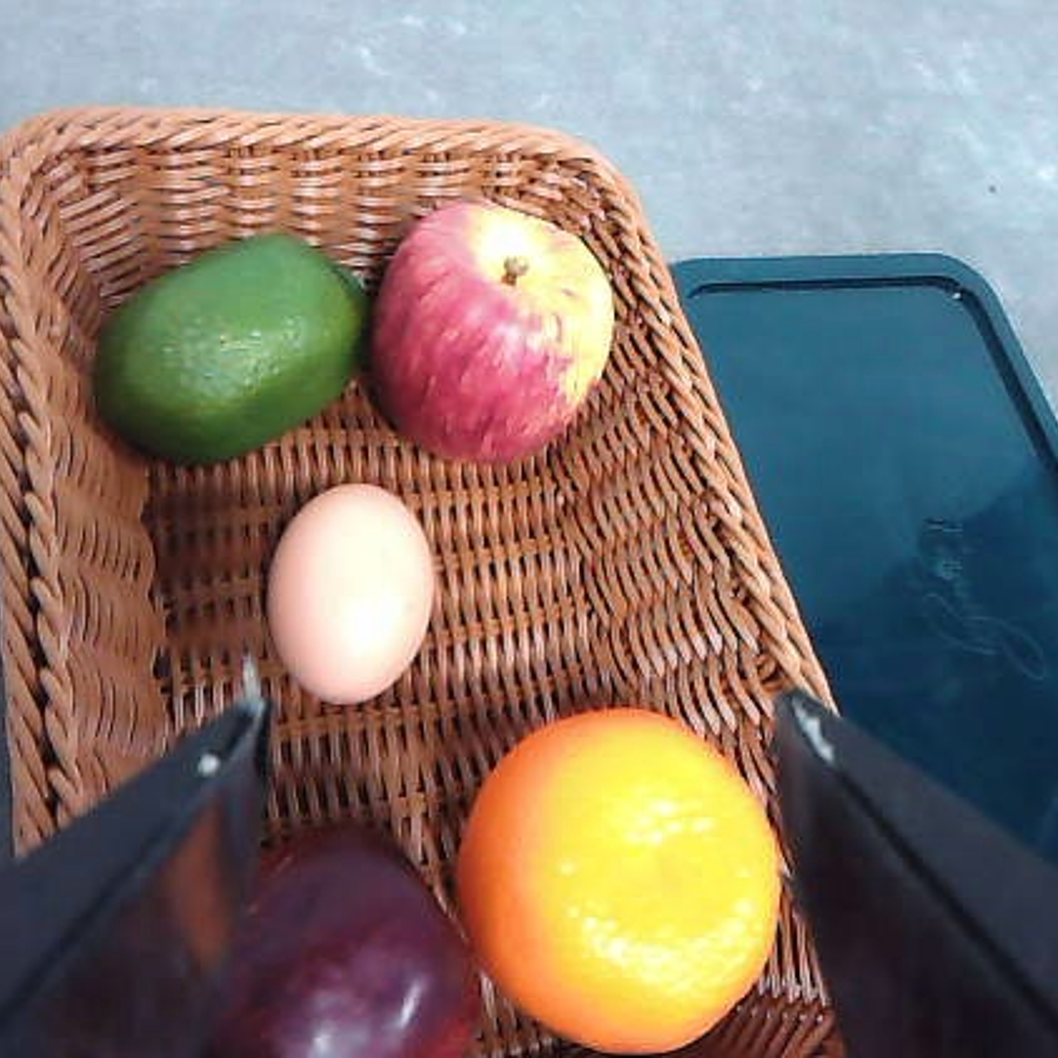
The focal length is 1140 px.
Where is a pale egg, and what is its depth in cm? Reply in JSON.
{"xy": [352, 592], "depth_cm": 29.4}
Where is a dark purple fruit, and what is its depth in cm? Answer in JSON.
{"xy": [357, 958], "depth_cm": 23.2}
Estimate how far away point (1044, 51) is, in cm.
62.1
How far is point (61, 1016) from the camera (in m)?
0.078
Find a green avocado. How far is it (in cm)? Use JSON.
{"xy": [229, 347], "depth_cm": 30.2}
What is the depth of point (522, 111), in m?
0.473
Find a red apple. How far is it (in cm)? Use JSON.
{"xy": [490, 332], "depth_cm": 31.2}
